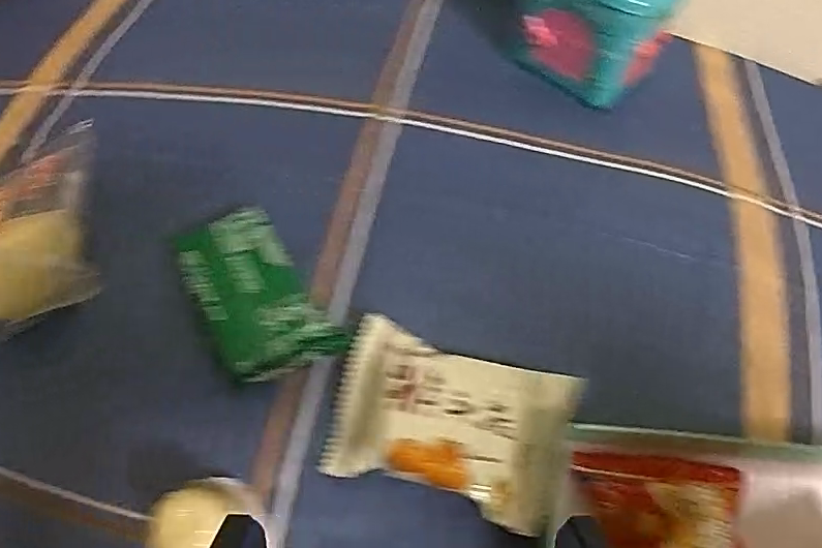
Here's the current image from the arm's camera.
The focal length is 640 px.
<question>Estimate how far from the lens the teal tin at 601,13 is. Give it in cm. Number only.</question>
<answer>28.2</answer>
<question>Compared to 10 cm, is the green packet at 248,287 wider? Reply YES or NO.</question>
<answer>NO</answer>
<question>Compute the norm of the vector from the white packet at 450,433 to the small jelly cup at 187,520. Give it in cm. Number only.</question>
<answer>9.7</answer>
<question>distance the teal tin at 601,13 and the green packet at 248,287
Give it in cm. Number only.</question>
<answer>22.7</answer>
